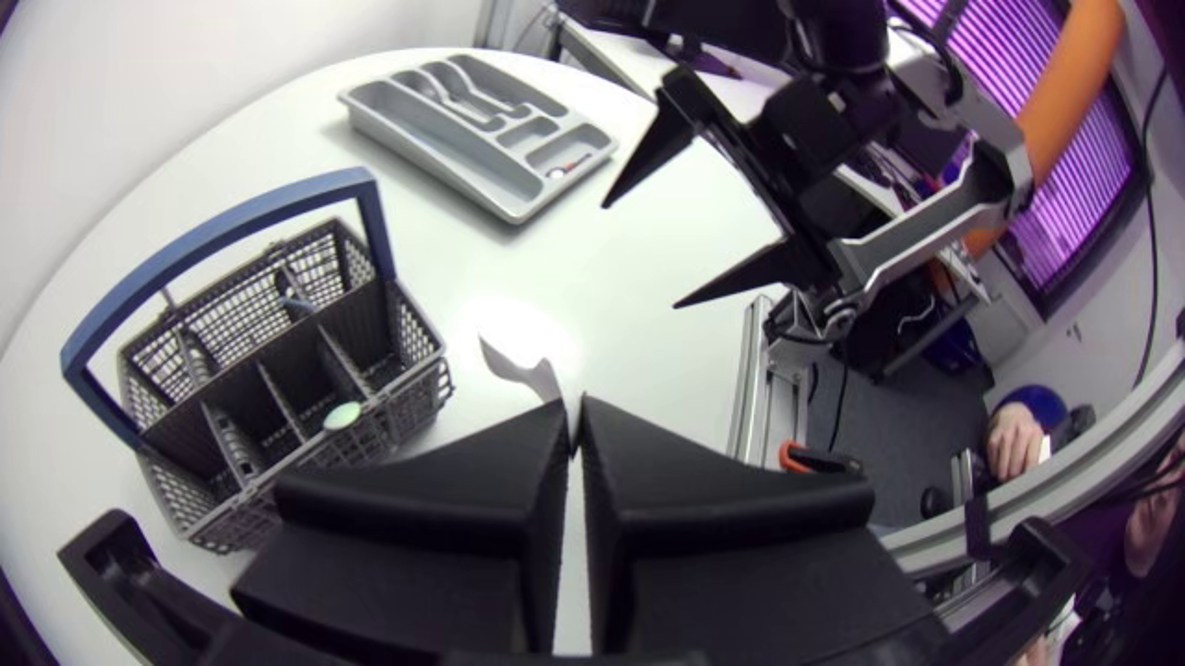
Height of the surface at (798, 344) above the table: 75 mm
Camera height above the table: 348 mm
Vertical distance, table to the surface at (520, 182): 16 mm
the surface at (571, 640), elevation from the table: 0 mm
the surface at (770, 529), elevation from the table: 311 mm
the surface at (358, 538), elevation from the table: 296 mm
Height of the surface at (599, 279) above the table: 0 mm
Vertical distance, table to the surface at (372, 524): 300 mm
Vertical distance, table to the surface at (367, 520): 300 mm
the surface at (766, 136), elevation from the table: 277 mm
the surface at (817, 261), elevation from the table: 239 mm
